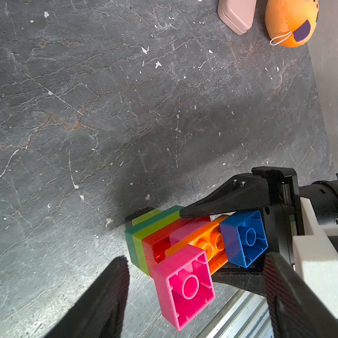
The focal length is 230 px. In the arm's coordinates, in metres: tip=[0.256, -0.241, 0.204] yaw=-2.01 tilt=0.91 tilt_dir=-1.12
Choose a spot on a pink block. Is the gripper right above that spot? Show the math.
Pink block: pixel (189, 250)
Going straight down, the gripper lands at: (83, 222)
Error right in the picture ≈ 0.034 m
Error up in the picture ≈ -0.006 m
Picture right, in the arm's axes = (cos(yaw), sin(yaw)) = (cos(-2.01), sin(-2.01)) = (-0.425, -0.905)
Picture up, in the arm's axes = (-sin(yaw), cos(yaw)) = (0.905, -0.425)
Move = error right · picture right + error up · picture up = 0.034 · (-0.425, -0.905) + (-0.006) · (0.905, -0.425) = (-0.020, -0.028) m
New position = tip + move = (0.256, -0.241) + (-0.020, -0.028) = (0.236, -0.269) m
Distance to move = √((-0.020)² + (-0.028)²) = 0.034 m
Lined up (within 0.02 m)? 0.034 ≥ 0.02, so no
